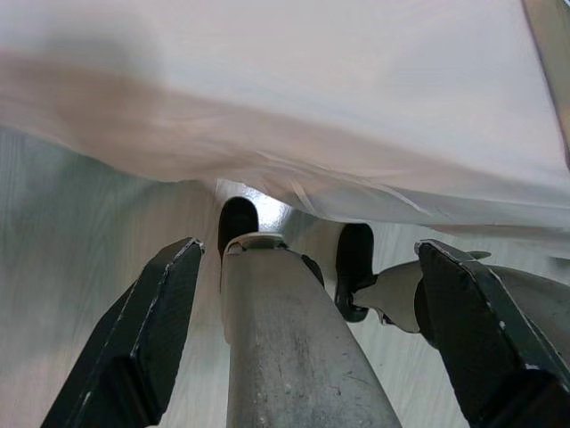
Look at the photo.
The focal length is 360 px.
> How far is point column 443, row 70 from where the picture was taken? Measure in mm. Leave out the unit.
169
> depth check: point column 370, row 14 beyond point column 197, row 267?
yep
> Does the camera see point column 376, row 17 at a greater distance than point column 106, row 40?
yep
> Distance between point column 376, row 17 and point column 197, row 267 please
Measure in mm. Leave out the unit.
135
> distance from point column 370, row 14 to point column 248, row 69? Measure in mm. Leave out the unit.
63
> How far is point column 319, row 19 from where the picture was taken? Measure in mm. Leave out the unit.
155
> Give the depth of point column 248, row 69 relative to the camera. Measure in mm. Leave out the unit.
147
